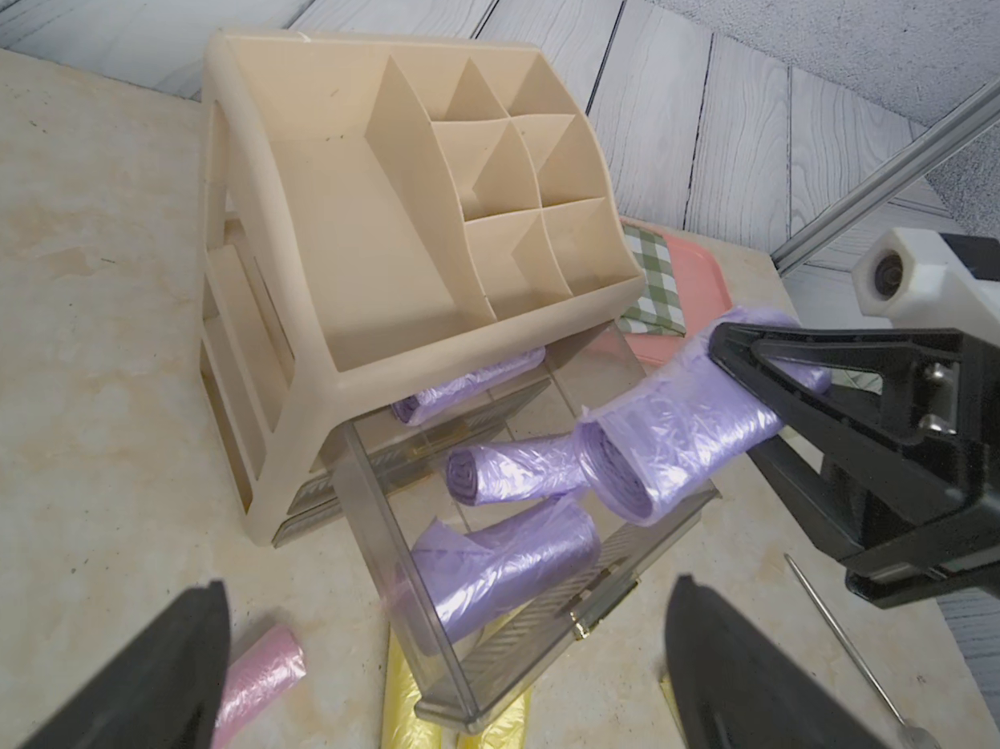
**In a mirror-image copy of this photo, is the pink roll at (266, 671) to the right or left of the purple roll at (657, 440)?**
right

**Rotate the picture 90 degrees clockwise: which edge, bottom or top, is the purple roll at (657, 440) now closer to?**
bottom

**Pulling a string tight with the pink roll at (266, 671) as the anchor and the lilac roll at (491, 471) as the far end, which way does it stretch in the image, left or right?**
right

